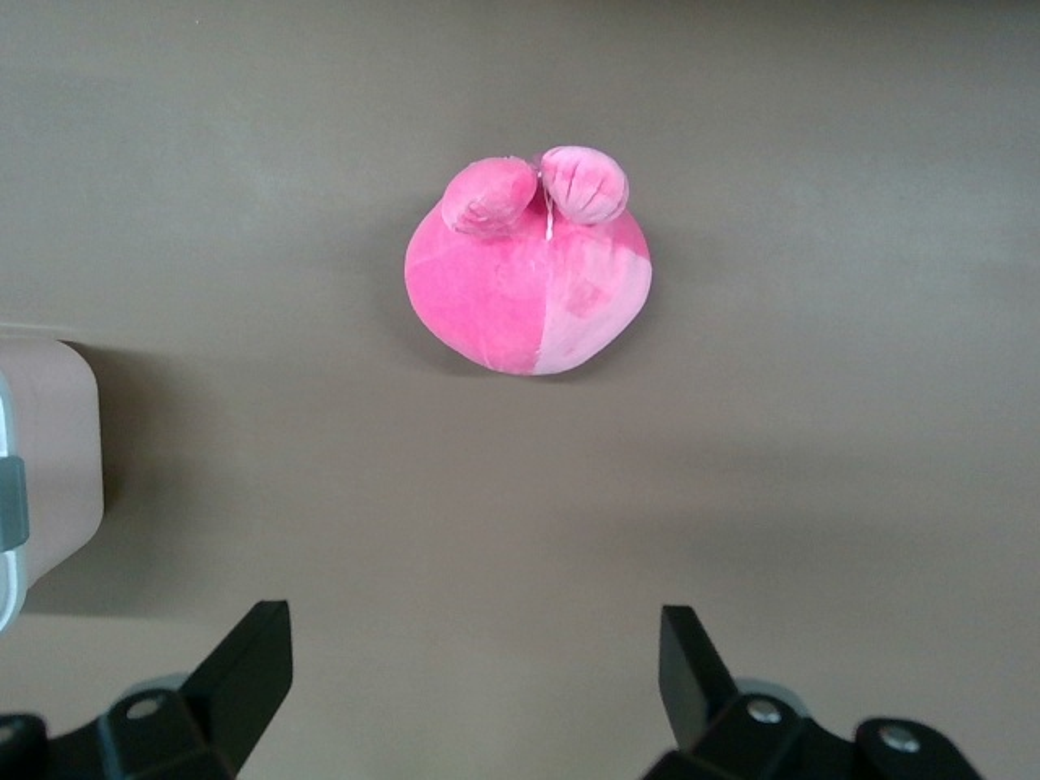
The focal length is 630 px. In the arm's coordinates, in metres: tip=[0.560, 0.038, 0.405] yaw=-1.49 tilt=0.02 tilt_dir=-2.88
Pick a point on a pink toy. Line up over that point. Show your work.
Pink toy: pixel (528, 260)
Where the gripper would land: (506, 399)
Offset right in the image ≈ 0.019 m
Offset up in the image ≈ 0.110 m
Image right, in the arm's axes = (cos(yaw), sin(yaw)) = (cos(-1.49), sin(-1.49)) = (0.081, -0.997)
Image up, in the arm's axes = (-sin(yaw), cos(yaw)) = (0.997, 0.081)
Move = offset right × image right + offset up × image up = 0.019 × (0.081, -0.997) + 0.110 × (0.997, 0.081) = (0.111, -0.010) m
Target = tip + move = (0.560, 0.038) + (0.111, -0.010) = (0.671, 0.028) m
Length of the move = √(0.111² + (-0.010)²) = 0.111 m
Lined up to begin with (within 0.02 m)? 0.111 ≥ 0.02, so no
